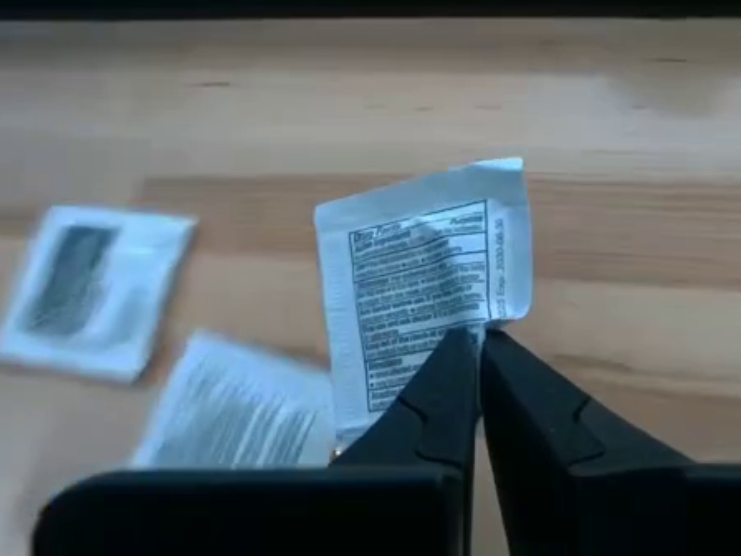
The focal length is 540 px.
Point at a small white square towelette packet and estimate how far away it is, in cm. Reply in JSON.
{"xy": [85, 308], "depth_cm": 16.9}
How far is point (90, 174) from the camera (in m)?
0.187
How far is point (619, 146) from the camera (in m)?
0.164
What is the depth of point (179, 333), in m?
0.163
